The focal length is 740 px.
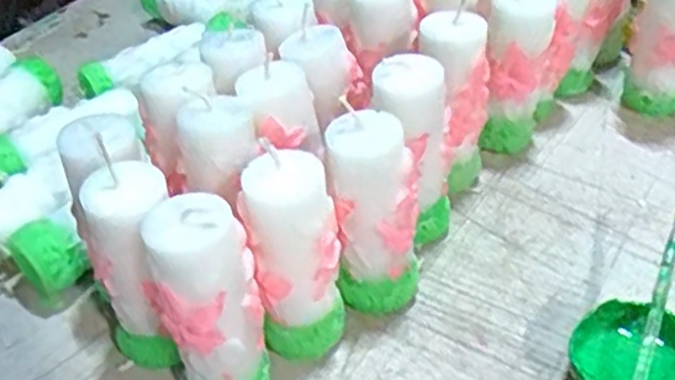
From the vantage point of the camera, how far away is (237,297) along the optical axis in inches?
12.06

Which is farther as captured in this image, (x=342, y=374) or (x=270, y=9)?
(x=270, y=9)

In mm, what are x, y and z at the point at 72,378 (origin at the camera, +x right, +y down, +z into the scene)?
(-135, 95, 373)

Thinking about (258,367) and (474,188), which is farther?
(474,188)

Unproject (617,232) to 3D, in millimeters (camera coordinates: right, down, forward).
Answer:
(162, 25, 425)

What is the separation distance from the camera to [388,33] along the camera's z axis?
44.6 cm

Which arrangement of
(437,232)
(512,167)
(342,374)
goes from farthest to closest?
1. (512,167)
2. (437,232)
3. (342,374)

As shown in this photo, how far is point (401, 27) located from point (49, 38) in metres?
0.37

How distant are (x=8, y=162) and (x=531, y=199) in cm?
32.9

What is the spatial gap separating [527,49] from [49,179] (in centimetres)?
29.3

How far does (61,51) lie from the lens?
65.4cm

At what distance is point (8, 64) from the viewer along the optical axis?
1.776ft

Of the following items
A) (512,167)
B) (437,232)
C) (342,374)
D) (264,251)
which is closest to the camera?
(264,251)

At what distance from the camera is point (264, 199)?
31.7 cm

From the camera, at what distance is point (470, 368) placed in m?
0.36

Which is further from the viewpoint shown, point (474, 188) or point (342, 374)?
point (474, 188)

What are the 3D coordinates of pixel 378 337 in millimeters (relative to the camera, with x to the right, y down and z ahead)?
(21, 75, 376)

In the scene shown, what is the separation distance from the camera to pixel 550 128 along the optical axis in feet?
1.65

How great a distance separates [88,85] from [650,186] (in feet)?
1.27

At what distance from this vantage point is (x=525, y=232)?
16.85 inches

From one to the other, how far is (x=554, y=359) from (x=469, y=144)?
0.14 metres

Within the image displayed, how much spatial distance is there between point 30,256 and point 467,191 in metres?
0.26

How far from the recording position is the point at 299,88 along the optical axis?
1.234 feet
